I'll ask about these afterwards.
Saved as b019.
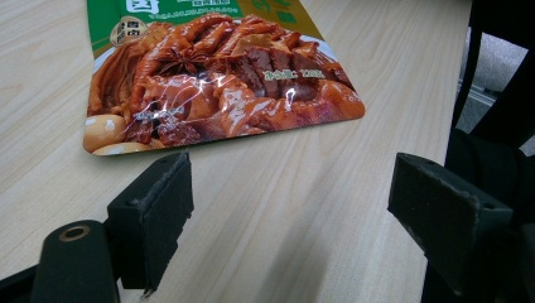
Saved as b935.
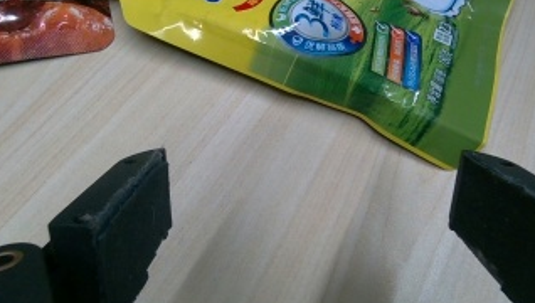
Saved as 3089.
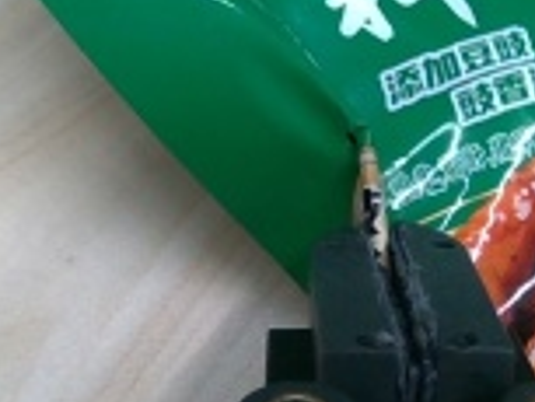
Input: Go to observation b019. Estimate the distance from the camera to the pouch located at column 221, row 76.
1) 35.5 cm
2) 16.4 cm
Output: 2)
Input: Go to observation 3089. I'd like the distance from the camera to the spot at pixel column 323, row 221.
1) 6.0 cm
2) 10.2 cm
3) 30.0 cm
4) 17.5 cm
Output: 2)
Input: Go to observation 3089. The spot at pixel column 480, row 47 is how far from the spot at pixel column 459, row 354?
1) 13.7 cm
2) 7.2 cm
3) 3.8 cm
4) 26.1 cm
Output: 2)
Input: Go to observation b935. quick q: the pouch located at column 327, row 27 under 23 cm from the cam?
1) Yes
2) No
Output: 1)
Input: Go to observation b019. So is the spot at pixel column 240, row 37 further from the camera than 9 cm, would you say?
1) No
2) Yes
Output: 2)
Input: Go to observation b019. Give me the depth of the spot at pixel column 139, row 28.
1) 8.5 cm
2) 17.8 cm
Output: 2)
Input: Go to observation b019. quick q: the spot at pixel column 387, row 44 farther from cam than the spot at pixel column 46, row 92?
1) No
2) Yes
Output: 2)
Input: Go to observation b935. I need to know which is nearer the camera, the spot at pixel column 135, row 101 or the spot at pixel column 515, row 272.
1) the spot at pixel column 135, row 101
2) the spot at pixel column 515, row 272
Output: 2)
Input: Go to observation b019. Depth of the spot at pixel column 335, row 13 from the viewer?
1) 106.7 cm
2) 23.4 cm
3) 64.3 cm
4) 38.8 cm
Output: 2)
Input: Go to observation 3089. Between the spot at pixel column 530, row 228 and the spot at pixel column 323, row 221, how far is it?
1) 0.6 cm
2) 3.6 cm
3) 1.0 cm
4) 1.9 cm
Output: 2)
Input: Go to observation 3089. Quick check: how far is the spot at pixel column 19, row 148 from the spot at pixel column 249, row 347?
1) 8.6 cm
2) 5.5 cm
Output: 2)
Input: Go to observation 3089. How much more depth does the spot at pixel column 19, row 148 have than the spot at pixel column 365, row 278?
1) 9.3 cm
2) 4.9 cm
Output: 2)
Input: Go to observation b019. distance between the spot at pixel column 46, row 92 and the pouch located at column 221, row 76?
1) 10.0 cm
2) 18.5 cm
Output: 1)
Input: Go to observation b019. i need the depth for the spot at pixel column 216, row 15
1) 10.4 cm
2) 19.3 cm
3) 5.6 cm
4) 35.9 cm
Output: 2)
